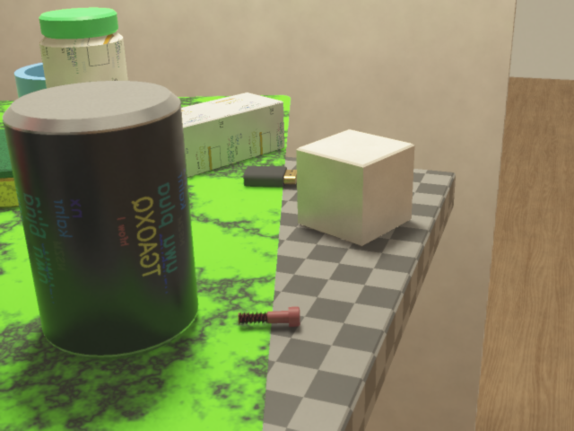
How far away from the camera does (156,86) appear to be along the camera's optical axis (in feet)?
1.055

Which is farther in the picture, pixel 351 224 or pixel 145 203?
pixel 351 224

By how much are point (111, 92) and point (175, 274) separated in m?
0.085

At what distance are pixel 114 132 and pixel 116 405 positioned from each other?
0.109 meters

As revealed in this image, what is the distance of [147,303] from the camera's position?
30.9cm

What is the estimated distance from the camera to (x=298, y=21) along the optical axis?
0.897m

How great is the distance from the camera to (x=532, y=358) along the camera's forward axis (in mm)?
1797

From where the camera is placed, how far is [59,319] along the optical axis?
0.311 m

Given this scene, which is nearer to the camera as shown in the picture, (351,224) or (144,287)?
(144,287)

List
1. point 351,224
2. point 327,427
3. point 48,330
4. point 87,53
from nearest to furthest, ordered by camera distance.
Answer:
point 327,427
point 48,330
point 351,224
point 87,53

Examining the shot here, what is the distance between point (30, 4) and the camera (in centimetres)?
102.5

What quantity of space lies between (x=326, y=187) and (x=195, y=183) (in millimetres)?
133

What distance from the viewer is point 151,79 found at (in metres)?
1.003

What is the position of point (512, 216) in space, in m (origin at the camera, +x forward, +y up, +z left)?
(2.606, -0.005, -0.822)

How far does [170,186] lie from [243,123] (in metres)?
0.257

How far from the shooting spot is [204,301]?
36.3 cm

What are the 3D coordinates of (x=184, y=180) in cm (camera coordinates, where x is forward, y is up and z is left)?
(31.5, 1.5, 4.5)
